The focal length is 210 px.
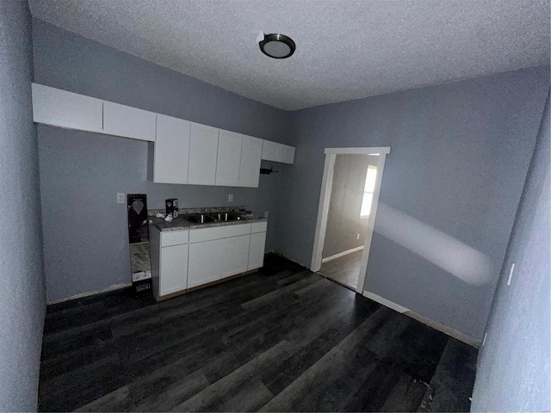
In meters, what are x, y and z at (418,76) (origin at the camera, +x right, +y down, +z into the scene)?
(1.51, -1.38, 2.25)

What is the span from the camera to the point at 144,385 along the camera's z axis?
156cm

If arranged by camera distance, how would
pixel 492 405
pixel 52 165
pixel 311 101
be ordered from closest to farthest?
1. pixel 492 405
2. pixel 52 165
3. pixel 311 101

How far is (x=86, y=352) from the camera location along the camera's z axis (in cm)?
178

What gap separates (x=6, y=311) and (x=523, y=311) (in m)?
2.14

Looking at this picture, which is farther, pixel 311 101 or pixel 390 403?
pixel 311 101

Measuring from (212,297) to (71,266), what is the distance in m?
1.56

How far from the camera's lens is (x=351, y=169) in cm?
427

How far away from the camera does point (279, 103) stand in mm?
3600

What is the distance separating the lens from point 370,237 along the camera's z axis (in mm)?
2953

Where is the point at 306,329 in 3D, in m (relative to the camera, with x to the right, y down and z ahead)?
(0.33, 1.32, 2.28)

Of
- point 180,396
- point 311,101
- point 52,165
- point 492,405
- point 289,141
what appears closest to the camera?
point 492,405

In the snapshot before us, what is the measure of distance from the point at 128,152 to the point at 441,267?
12.5ft

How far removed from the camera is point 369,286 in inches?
118

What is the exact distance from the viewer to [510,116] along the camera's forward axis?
2.01 meters

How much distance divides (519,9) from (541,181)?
1070 mm

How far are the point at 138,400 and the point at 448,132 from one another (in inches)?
144

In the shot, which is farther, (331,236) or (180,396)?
(331,236)

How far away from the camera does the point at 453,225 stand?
2330 mm

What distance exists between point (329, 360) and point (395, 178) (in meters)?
2.20

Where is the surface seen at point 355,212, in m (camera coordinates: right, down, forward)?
(1.74, 0.12, 4.66)

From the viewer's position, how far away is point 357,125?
307cm
